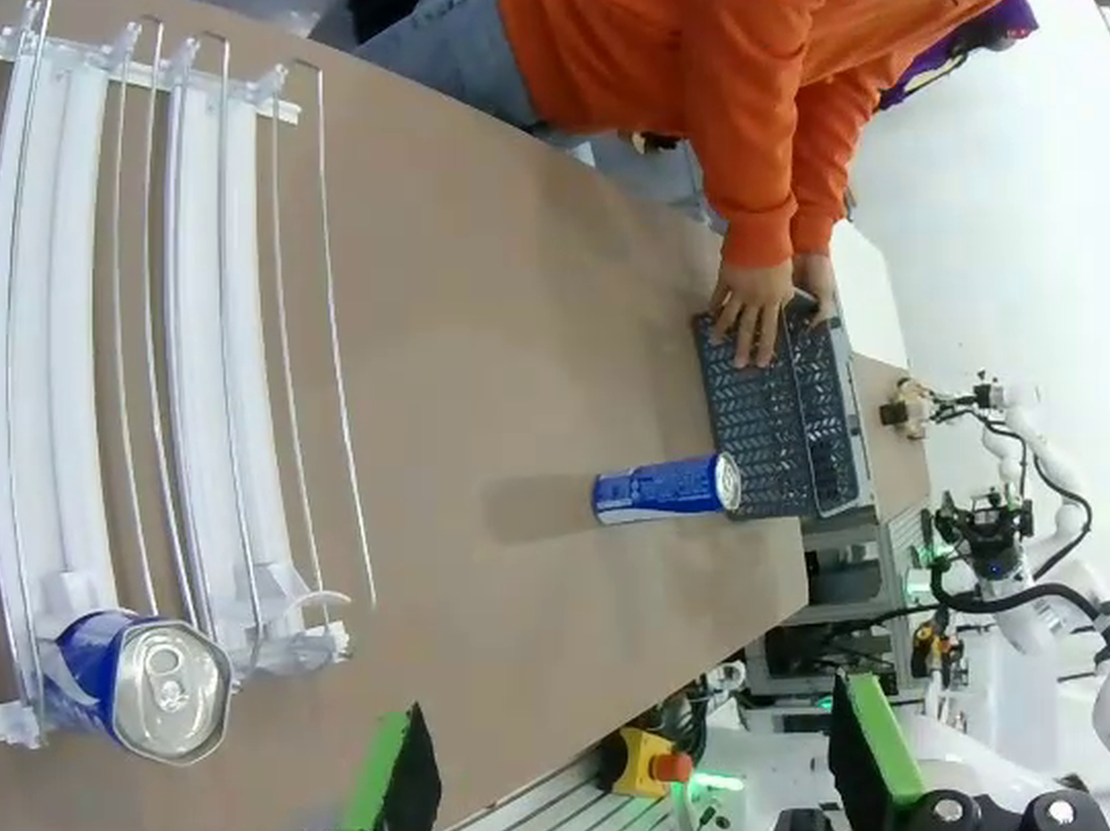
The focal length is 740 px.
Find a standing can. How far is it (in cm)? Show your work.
Location: (663, 487)
Opposite edges: (591, 495), (742, 482)
Span in the image = sqrt((742 - 591)^2 + (495 - 482)^2) = 152 px
True span ≈ 14.5 cm
Distance from the camera = focal length * true span / span in the image = 740 * 14.5 / 152 = 70.6 cm
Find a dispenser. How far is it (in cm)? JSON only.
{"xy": [152, 343], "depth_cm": 35.3}
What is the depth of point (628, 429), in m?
0.780
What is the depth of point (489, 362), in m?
0.605
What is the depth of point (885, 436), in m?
2.747
